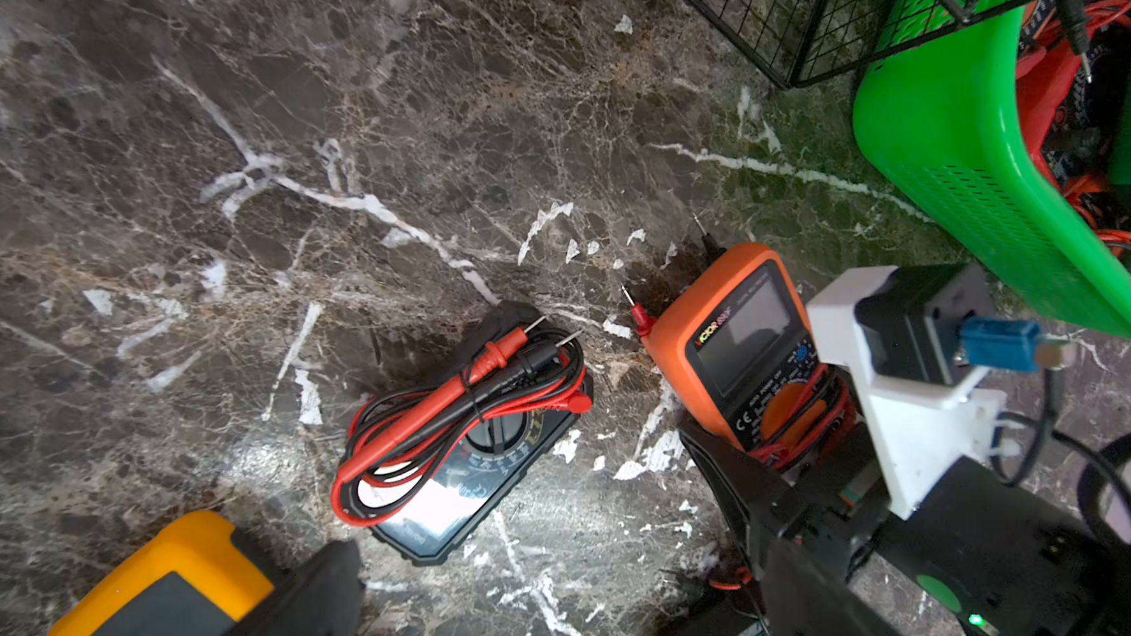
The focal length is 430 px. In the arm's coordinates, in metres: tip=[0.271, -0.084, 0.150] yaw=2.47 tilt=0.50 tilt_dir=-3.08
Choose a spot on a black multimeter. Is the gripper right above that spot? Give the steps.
Black multimeter: at (459, 430)
Where the gripper would land: (478, 422)
Error right in the picture ≈ -0.008 m
Error up in the picture ≈ -0.003 m
Picture right, in the arm's axes = (cos(yaw), sin(yaw)) = (cos(2.47), sin(2.47)) = (-0.783, 0.622)
Picture up, in the arm's axes = (-sin(yaw), cos(yaw)) = (-0.622, -0.783)
Move = error right · picture right + error up · picture up = -0.008 · (-0.783, 0.622) + (-0.003) · (-0.622, -0.783) = (0.008, -0.003) m
Goal = tip + move = (0.271, -0.084) + (0.008, -0.003) = (0.279, -0.087) m
Length of the move = √(0.008² + (-0.003)²) = 0.009 m
Lined up (within 0.02 m)? 0.009 < 0.02, so yes
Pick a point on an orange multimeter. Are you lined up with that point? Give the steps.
Orange multimeter: at (739, 350)
Where the gripper would land: (478, 422)
Error right in the picture ≈ 0.136 m
Error up in the picture ≈ 0.019 m
Picture right, in the arm's axes = (cos(yaw), sin(yaw)) = (cos(2.47), sin(2.47)) = (-0.783, 0.622)
Picture up, in the arm's axes = (-sin(yaw), cos(yaw)) = (-0.622, -0.783)
Move = error right · picture right + error up · picture up = 0.136 · (-0.783, 0.622) + 0.019 · (-0.622, -0.783) = (-0.118, 0.070) m
Goal = tip + move = (0.271, -0.084) + (-0.118, 0.070) = (0.153, -0.014) m
Length of the move = √((-0.118)² + 0.070²) = 0.137 m
Lined up (within 0.02 m)? 0.137 ≥ 0.02, so no
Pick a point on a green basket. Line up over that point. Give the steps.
Green basket: at (956, 159)
Where the gripper would land: (478, 422)
Error right in the picture ≈ 0.253 m
Error up in the picture ≈ 0.111 m
Picture right, in the arm's axes = (cos(yaw), sin(yaw)) = (cos(2.47), sin(2.47)) = (-0.783, 0.622)
Picture up, in the arm's axes = (-sin(yaw), cos(yaw)) = (-0.622, -0.783)
Move = error right · picture right + error up · picture up = 0.253 · (-0.783, 0.622) + 0.111 · (-0.622, -0.783) = (-0.267, 0.070) m
Goal = tip + move = (0.271, -0.084) + (-0.267, 0.070) = (0.004, -0.014) m
Length of the move = √((-0.267)² + 0.070²) = 0.276 m
Lined up already (within 0.02 m)? 0.276 ≥ 0.02, so no
